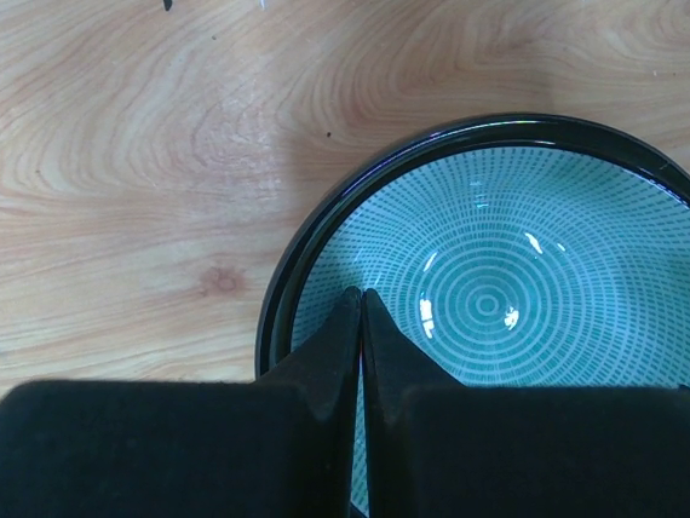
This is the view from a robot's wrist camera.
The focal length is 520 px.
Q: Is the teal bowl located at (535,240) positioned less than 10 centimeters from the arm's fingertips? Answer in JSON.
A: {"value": true}
